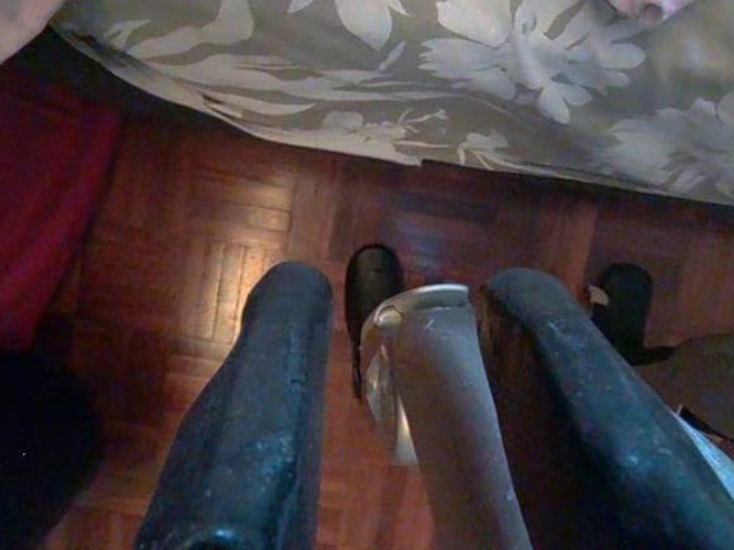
**Question:** Report the depth value at the spot at x=545, y=198.
A: 0.634 m
B: 1.107 m
C: 0.208 m
D: 0.363 m
**Answer:** A: 0.634 m

**Question:** Checking: how far is the spot at x=290, y=283 from my camera right now?
A: 0.042 m
B: 0.089 m
**Answer:** B: 0.089 m

**Question:** Work out how far the spot at x=272, y=128 is from the camera's viewpoint.
A: 0.404 m
B: 0.269 m
**Answer:** A: 0.404 m

